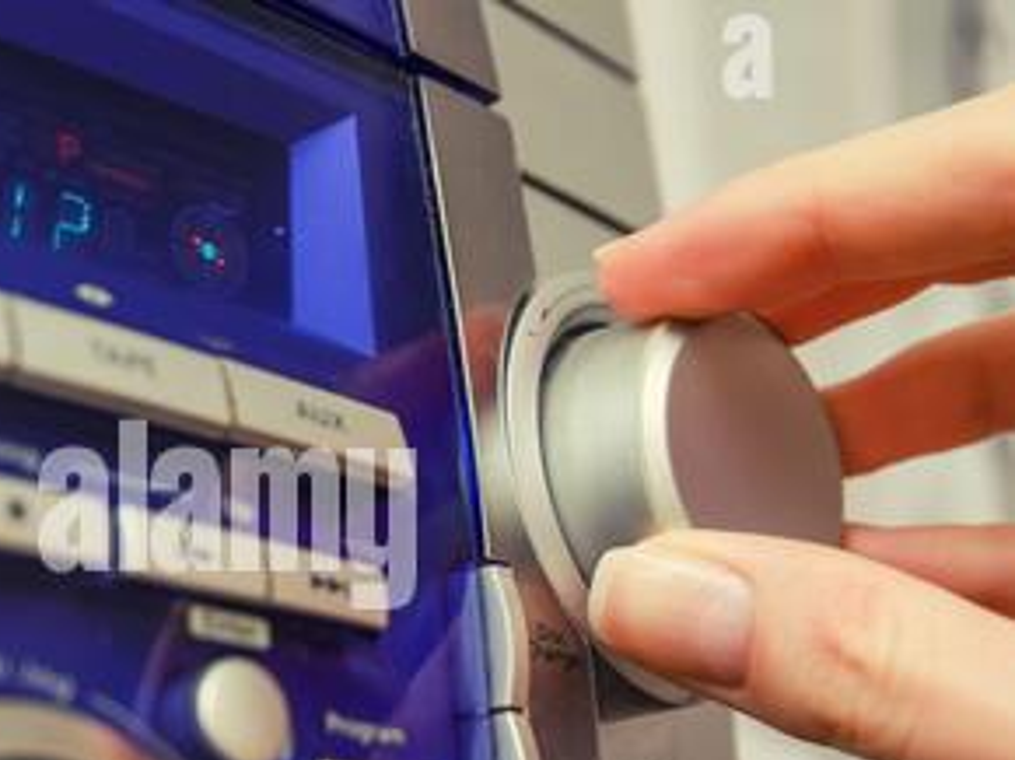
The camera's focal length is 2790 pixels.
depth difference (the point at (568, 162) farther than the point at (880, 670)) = 7.4 cm
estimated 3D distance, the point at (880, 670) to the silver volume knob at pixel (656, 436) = 3.8 cm
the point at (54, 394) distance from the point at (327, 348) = 4.5 cm
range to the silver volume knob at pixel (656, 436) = 31.3 cm
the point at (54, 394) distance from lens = 28.6 cm
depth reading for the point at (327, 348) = 32.0 cm
